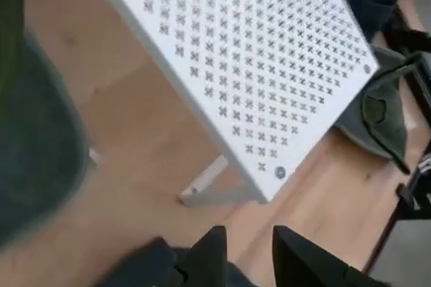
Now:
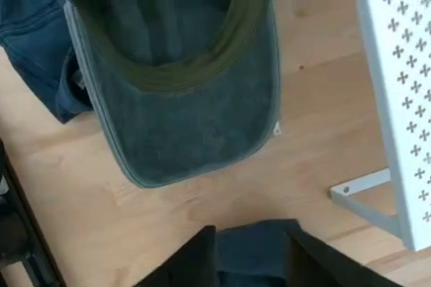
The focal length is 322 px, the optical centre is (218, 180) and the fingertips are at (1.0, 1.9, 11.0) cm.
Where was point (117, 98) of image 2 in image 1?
out of view
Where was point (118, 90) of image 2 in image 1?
out of view
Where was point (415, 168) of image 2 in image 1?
[230, 127]
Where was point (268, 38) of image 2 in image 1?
[38, 62]
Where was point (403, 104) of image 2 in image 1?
[191, 74]
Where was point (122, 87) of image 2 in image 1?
out of view
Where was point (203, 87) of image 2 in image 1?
out of view
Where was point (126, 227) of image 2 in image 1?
out of view
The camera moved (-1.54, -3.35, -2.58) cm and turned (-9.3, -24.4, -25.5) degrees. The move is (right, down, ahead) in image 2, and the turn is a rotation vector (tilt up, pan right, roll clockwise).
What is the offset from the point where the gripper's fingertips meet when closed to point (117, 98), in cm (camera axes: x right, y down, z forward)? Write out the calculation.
In image 1: out of view, so can't triangulate
Depth by eye ≈ 21.2 cm
Right of the camera = (x - centre x) * depth / focal length = (117 - 218) * 21.2 / 322 = -6.6 cm
Down from the camera = (y - centre y) * depth / focal length = (98 - 180) * 21.2 / 322 = -5.4 cm
Offset = (right, down, depth) - fingertips = (-6.6, -5.4, 21.2) - (1.0, 1.9, 11.0) = (-7.6, -7.3, 10.2) cm
Between the fingers? no
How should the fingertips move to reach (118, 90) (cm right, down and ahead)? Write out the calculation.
In image 1: out of view, so can't triangulate
Depth by eye ≈ 21.4 cm
Right of the camera = (x - centre x) * depth / focal length = (118 - 218) * 21.4 / 322 = -6.6 cm
Down from the camera = (y - centre y) * depth / focal length = (90 - 180) * 21.4 / 322 = -6.0 cm
Offset = (right, down, depth) - fingertips = (-6.6, -6.0, 21.4) - (1.0, 1.9, 11.0) = (-7.6, -7.9, 10.4) cm
Between the fingers? no
